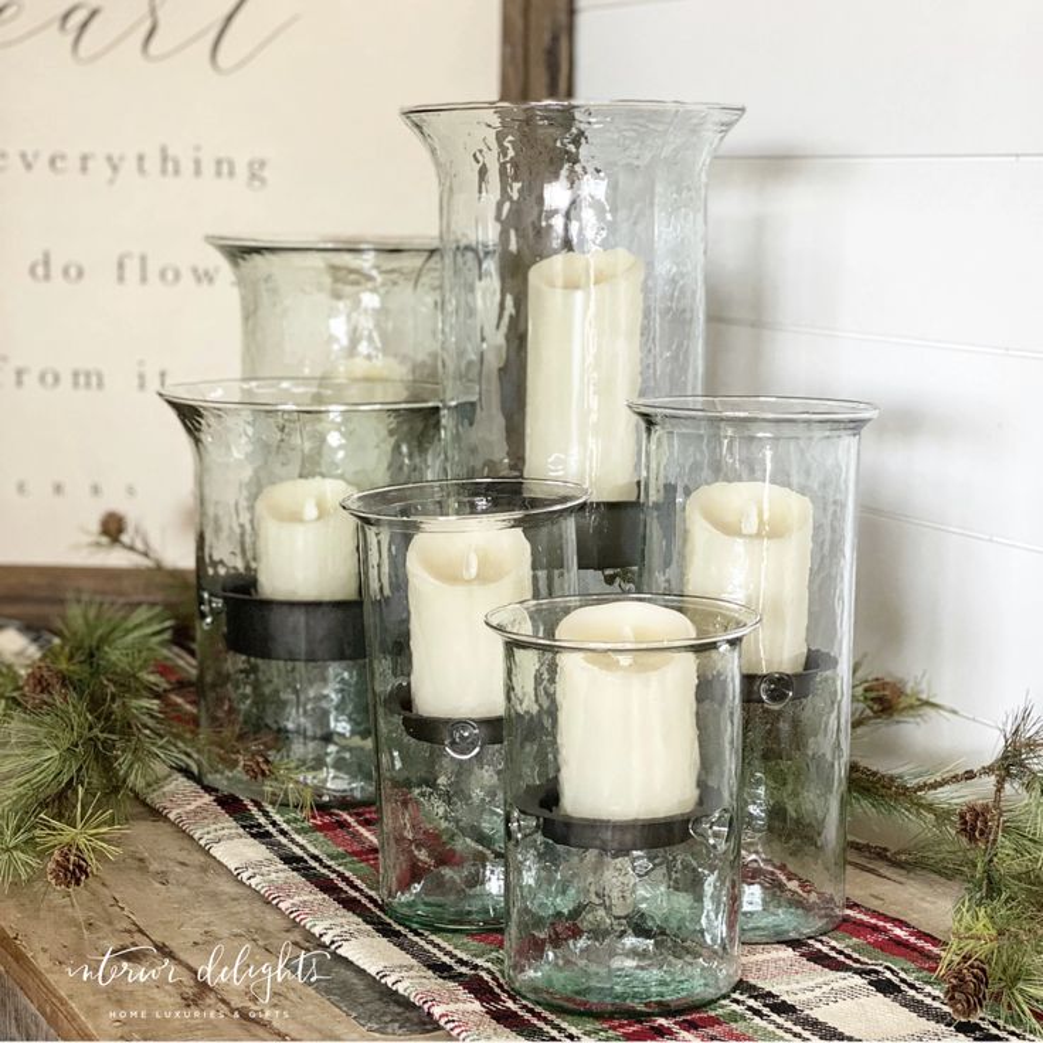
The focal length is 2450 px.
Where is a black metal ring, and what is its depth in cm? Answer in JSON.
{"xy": [604, 828], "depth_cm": 135.6}
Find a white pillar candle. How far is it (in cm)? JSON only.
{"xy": [585, 371], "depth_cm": 160.6}
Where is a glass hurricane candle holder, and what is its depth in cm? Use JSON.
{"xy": [799, 585], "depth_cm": 148.7}
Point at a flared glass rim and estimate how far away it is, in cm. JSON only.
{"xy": [578, 106], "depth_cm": 156.7}
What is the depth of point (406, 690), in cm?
151.5
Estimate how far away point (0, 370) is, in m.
2.22
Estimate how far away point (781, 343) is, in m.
1.89
